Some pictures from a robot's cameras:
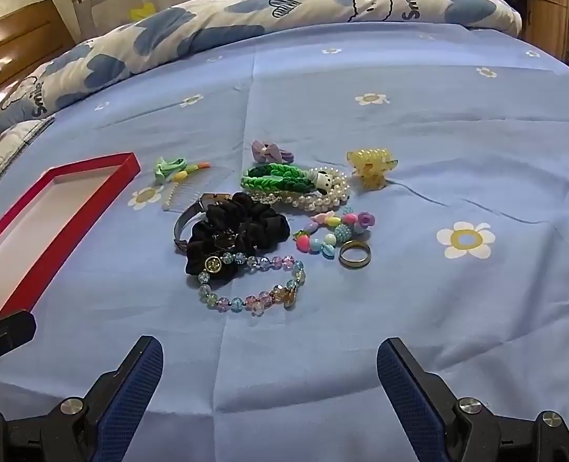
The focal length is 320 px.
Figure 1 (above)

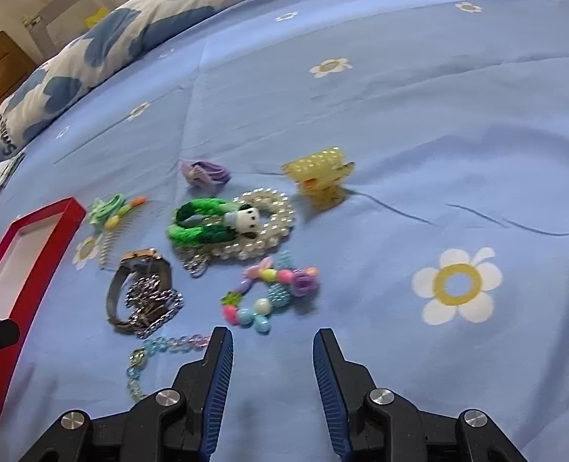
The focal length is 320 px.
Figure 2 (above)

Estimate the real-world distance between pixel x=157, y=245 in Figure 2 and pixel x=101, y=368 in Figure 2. 11.0 cm
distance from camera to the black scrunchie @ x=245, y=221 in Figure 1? 25.5 cm
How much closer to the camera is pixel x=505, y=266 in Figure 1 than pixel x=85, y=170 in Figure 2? 24.4 cm
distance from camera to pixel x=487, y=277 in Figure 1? 18.5 cm
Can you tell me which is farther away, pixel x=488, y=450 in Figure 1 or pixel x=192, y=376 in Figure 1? Pixel x=192, y=376 in Figure 1
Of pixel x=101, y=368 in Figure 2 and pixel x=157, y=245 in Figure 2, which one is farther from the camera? Pixel x=157, y=245 in Figure 2
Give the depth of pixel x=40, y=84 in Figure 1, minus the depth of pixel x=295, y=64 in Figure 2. 42.2 cm
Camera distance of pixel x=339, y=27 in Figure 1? 80.2 cm
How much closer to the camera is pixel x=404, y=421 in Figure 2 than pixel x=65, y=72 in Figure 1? 74.9 cm
